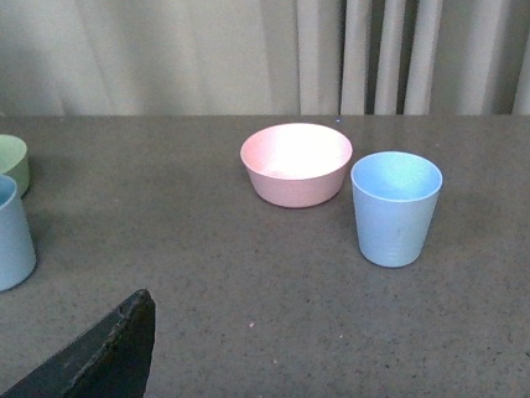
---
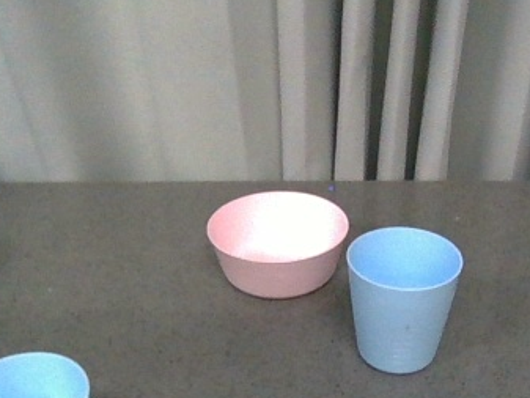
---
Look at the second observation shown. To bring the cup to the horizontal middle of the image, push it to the left.
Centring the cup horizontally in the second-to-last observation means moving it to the left.
